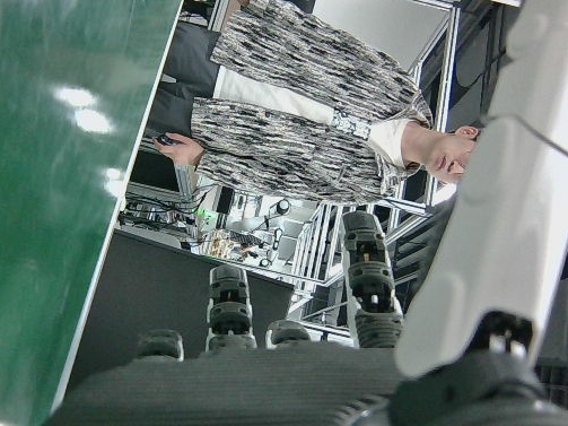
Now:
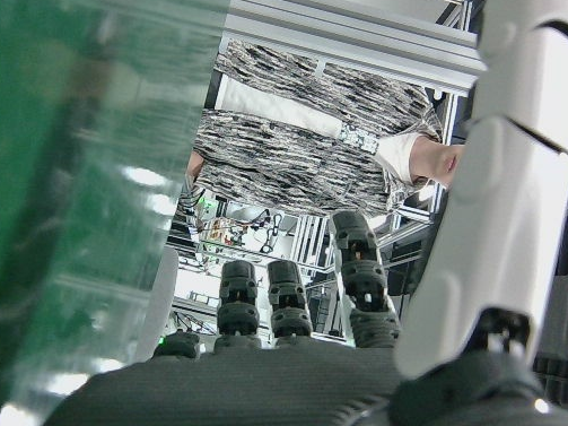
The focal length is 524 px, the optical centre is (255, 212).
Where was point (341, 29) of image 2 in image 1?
out of view
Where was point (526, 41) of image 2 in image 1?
moved
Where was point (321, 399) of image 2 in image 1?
on the gripper
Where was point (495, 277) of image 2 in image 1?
moved
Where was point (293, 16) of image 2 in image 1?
out of view
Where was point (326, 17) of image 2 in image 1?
out of view
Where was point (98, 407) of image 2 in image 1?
on the gripper
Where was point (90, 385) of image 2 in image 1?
on the gripper
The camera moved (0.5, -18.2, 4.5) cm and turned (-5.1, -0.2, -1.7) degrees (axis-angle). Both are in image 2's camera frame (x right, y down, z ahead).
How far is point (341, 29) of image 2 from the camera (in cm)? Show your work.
Same point in image 1: out of view, so can't triangulate
Depth by eye ≈ 53.9 cm
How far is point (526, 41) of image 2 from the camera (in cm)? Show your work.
Same point in image 1: it moved, so can't triangulate
Depth by eye ≈ 9.2 cm
